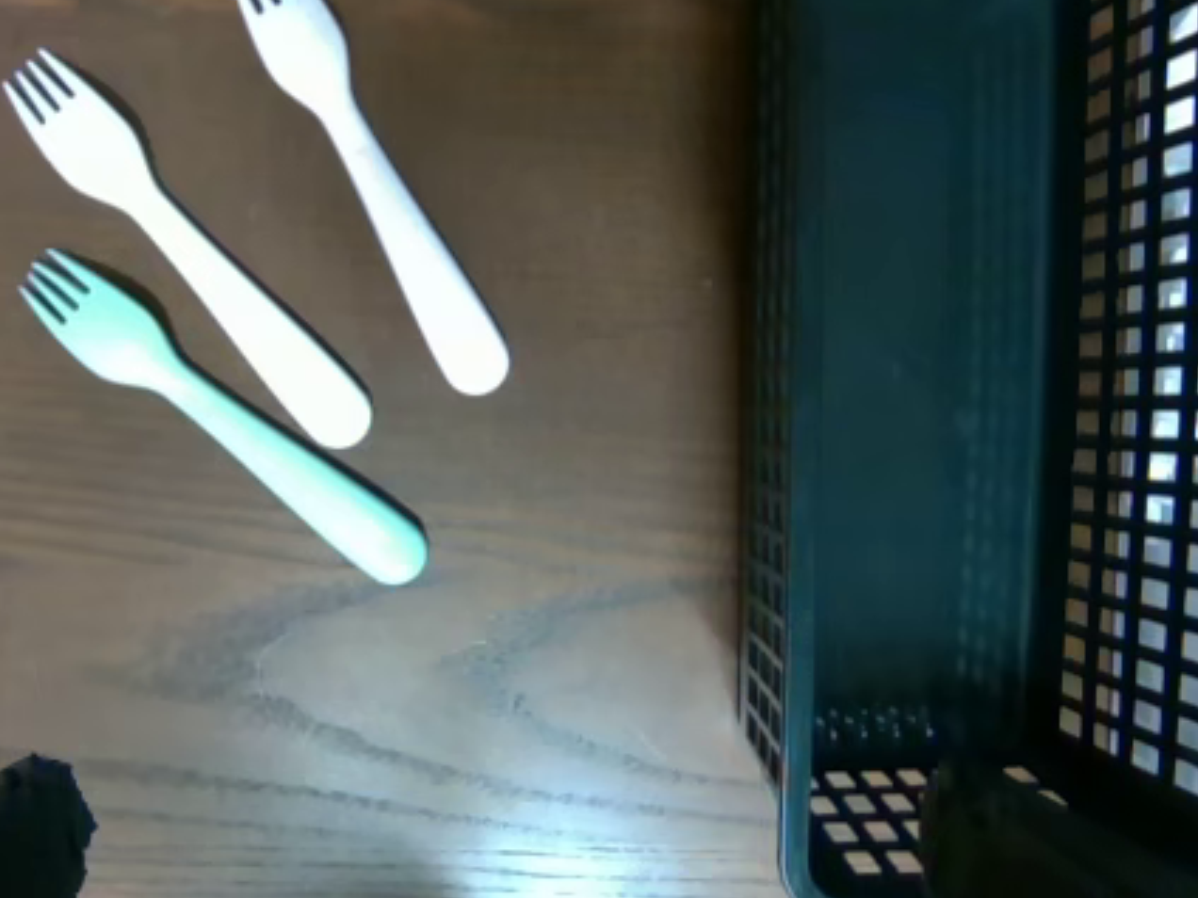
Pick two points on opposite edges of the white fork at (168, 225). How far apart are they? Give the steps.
True size ≈ 15.9 cm
Opposite edges: (21, 72), (367, 433)
Apparent size = √((367 - 21)² + (433 - 72)²) = 500 px
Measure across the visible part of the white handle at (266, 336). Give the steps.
True size ≈ 10.2 cm
Opposite edges: (146, 205), (360, 438)
Apparent size = √((360 - 146)² + (438 - 205)²) = 316 px
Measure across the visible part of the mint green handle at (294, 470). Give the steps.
True size ≈ 10.2 cm
Opposite edges: (176, 376), (419, 570)
Apparent size = √((419 - 176)² + (570 - 376)²) = 311 px
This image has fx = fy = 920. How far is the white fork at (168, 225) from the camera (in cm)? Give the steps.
Distance = focal length × true size / apparent size = 920 × 15.9 / 500 = 29.3 cm
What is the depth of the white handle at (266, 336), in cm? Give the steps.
Distance = focal length × true size / apparent size = 920 × 10.2 / 316 = 29.7 cm
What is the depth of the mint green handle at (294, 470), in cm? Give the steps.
Distance = focal length × true size / apparent size = 920 × 10.2 / 311 = 30.2 cm
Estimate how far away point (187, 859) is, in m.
0.32
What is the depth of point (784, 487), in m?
0.25
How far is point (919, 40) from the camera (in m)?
0.30
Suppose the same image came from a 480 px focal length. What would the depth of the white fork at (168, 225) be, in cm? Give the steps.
Distance = focal length × true size / apparent size = 480 × 15.9 / 500 = 15.3 cm
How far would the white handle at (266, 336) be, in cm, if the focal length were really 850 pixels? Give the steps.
Distance = focal length × true size / apparent size = 850 × 10.2 / 316 = 27.4 cm
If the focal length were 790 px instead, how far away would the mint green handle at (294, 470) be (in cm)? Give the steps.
Distance = focal length × true size / apparent size = 790 × 10.2 / 311 = 25.9 cm
